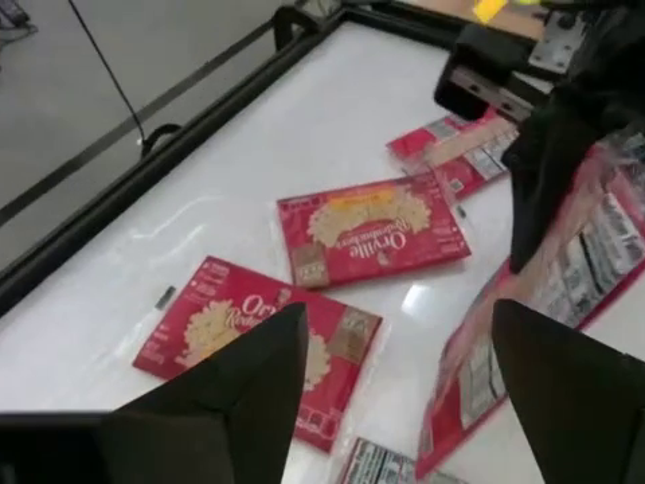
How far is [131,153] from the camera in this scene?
69.82 inches

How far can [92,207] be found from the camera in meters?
0.433

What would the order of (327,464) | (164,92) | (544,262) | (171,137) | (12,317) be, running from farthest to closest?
(164,92) → (171,137) → (12,317) → (327,464) → (544,262)

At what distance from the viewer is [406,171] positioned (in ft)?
1.500

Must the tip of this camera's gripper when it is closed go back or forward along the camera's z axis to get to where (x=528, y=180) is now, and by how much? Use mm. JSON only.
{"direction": "forward", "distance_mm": 122}

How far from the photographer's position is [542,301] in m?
0.164

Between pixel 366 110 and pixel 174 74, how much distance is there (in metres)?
1.783

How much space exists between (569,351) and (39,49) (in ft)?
8.955

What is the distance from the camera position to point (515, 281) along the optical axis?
209 millimetres

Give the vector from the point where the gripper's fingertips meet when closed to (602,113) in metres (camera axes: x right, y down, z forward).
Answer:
(0.121, -0.085, 0.099)

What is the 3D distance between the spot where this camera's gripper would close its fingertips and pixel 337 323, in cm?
24.1

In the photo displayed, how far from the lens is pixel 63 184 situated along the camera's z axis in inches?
65.98

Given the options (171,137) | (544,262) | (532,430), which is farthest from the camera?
(171,137)

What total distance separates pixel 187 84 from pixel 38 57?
0.774 metres

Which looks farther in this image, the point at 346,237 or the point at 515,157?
the point at 346,237

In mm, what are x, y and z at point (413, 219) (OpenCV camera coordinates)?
(86, -21, 406)

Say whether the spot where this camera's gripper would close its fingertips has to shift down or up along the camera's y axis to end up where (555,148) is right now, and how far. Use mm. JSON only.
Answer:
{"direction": "up", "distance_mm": 67}

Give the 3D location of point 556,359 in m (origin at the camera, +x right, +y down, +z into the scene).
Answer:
(0.041, 0.021, 0.072)

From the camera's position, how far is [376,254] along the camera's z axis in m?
0.386

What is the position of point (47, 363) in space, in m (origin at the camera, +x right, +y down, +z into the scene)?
(-0.212, 0.094, 0.355)

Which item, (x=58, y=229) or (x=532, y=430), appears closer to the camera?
(x=532, y=430)

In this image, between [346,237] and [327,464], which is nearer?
[327,464]

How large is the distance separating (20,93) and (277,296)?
2.174 meters

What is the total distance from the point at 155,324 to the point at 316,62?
409mm

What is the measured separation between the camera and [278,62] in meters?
0.579

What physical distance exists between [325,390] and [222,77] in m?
1.978

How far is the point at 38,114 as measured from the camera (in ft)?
6.259
